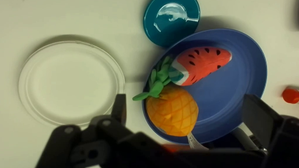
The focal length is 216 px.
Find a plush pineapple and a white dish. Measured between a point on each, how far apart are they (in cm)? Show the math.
Plush pineapple: pixel (172, 112), depth ≈ 35.2 cm
White dish: pixel (71, 82), depth ≈ 38.3 cm
Difference in the image plane ≈ 18.2 cm
Depth difference = 38.3 - 35.2 = 3.1 cm
Distance = √(difference in the image plane² + depth difference²) = √(18.2² + 3.1²) = 18.5 cm
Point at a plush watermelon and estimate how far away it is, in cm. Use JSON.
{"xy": [202, 64], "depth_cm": 35.1}
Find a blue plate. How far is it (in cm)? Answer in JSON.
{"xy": [226, 100], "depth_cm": 46.5}
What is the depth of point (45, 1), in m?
0.32
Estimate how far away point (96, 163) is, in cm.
11.8
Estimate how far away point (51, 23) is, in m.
0.34
